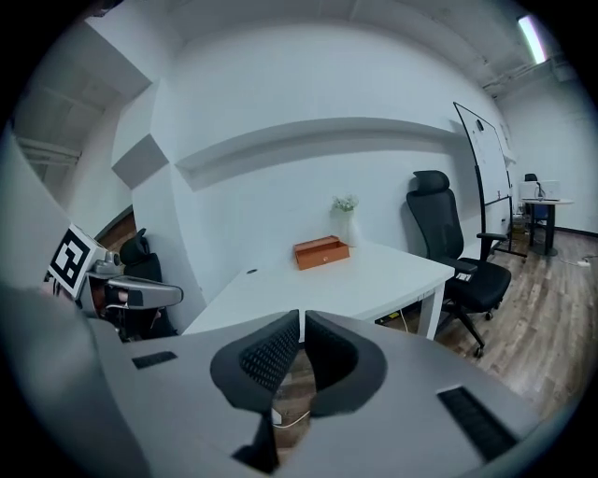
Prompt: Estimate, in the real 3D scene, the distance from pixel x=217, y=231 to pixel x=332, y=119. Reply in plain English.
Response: Pixel x=332, y=119 lies at a distance from pixel x=217, y=231 of about 1016 millimeters.

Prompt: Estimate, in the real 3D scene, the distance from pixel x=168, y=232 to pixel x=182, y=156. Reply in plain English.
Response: Pixel x=182, y=156 lies at a distance from pixel x=168, y=232 of about 457 millimeters.

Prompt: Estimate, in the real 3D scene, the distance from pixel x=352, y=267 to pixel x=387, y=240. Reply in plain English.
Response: Pixel x=387, y=240 lies at a distance from pixel x=352, y=267 of about 621 millimeters.

